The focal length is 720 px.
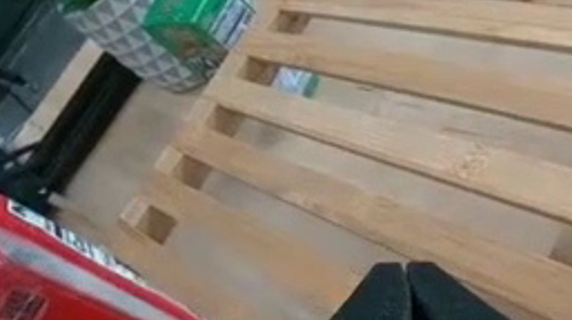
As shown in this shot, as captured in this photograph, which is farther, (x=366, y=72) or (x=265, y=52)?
(x=265, y=52)

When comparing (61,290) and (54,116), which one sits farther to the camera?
(54,116)

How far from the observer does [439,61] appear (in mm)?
257

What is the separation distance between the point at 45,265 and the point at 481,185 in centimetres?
13.4

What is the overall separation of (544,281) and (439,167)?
0.057 meters

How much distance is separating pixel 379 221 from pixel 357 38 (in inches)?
3.69

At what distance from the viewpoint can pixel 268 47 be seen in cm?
33.2

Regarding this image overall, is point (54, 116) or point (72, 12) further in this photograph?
point (54, 116)

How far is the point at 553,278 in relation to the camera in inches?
7.39

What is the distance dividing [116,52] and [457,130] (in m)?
0.488

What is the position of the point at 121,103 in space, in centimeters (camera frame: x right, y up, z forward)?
(-17.3, 6.0, 78.1)

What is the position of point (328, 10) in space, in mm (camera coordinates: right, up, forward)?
(19, 66, 317)

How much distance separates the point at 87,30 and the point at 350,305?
612 millimetres

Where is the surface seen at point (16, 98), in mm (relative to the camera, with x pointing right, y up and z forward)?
(-1231, 282, 3420)

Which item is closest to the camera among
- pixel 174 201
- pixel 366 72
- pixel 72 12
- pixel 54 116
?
pixel 366 72

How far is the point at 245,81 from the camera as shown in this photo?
33.1 cm

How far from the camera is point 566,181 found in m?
0.200

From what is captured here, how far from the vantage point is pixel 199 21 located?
0.509 meters

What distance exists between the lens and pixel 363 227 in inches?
9.50

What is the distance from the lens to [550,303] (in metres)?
0.184

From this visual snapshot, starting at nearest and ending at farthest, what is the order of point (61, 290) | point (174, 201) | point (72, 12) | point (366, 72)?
1. point (61, 290)
2. point (366, 72)
3. point (174, 201)
4. point (72, 12)

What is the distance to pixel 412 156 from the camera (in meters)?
0.243
